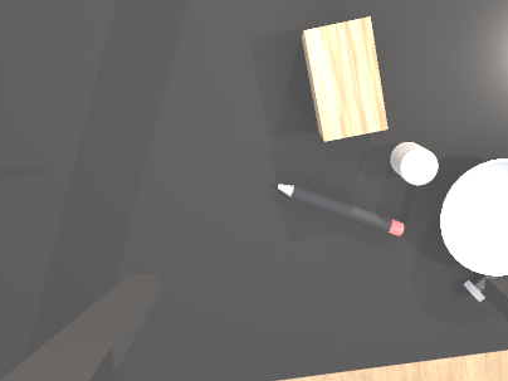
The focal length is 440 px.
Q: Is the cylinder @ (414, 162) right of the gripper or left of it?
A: right
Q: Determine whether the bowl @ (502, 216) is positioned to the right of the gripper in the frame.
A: yes
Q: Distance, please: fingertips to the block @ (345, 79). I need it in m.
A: 0.23
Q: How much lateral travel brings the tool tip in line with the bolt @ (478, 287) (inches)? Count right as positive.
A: 6
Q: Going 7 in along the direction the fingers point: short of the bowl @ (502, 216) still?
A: yes
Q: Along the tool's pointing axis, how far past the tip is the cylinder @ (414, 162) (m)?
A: 0.24
